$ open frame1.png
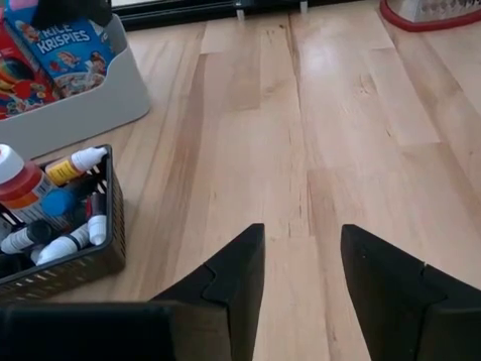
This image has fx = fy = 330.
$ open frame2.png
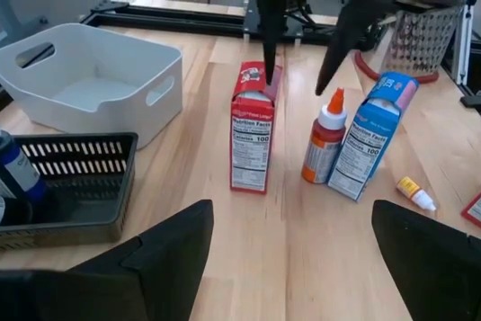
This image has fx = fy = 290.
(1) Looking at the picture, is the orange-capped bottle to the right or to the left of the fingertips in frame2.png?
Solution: Right.
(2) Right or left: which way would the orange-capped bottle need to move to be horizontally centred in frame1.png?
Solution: Right.
